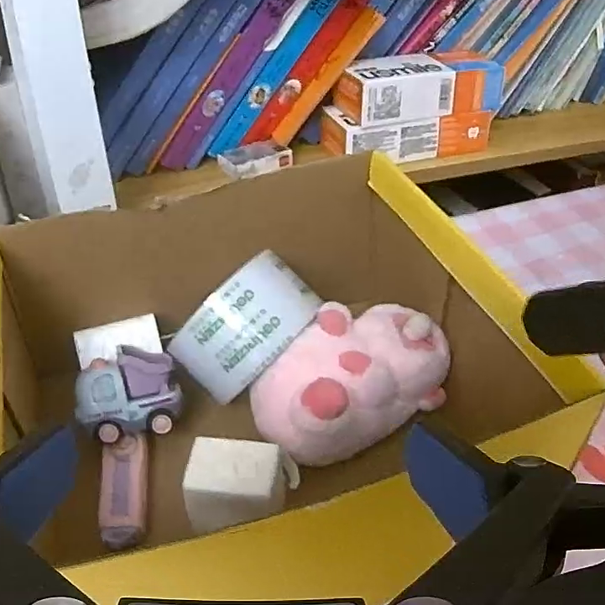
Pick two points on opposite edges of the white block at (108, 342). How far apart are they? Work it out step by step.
Real span ≈ 5.0 cm
Endpoints: (76, 350), (158, 332)
Span in pixels = √((158 - 76)² + (350 - 332)²) = 84 px
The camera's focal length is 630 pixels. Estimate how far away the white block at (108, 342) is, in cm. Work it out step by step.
Distance from the camera = focal length · real span / span in pixels = 630 · 5.0 / 84 = 37.5 cm
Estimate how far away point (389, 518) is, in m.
0.204
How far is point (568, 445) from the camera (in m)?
0.222
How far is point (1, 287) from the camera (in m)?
0.318
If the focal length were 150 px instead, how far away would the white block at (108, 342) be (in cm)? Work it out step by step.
Distance from the camera = focal length · real span / span in pixels = 150 · 5.0 / 84 = 8.9 cm
